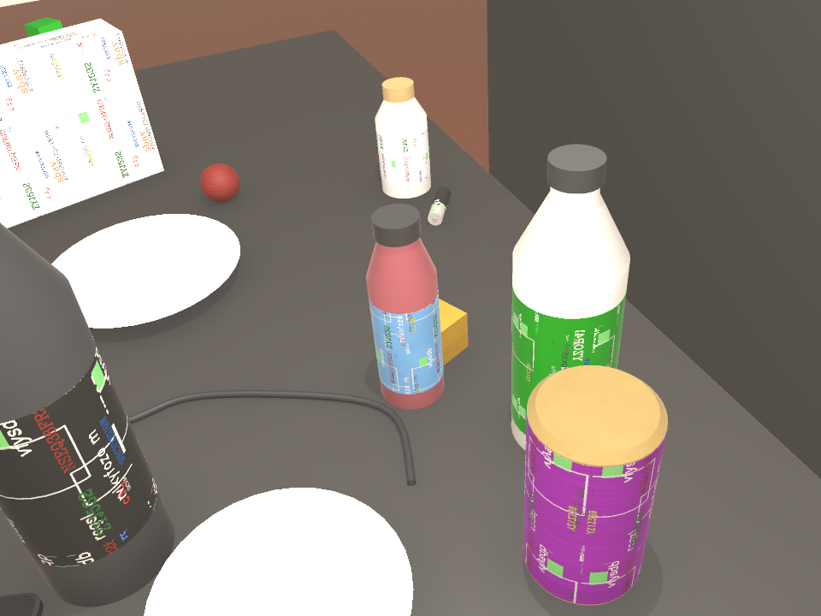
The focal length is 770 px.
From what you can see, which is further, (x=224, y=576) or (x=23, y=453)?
(x=224, y=576)

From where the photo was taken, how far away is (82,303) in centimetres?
66.1

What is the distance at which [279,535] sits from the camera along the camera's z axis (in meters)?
0.454

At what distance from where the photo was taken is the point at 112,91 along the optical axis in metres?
0.790

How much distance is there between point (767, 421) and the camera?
36.55 inches

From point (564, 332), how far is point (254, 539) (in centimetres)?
21.6

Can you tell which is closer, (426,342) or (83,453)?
(83,453)

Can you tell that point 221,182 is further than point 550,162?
Yes

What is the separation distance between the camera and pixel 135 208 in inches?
31.62

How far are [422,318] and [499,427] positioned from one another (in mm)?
95

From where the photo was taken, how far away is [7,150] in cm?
75.5

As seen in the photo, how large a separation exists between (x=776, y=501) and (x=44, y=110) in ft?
2.375

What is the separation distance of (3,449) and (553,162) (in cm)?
30.0

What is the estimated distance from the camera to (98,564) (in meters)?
0.419

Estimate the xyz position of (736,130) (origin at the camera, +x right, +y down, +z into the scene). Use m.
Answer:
(0.355, -0.193, 0.835)

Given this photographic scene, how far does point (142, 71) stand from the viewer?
1.125 m

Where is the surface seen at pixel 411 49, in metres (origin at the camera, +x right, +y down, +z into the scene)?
(0.005, -1.106, 3.282)
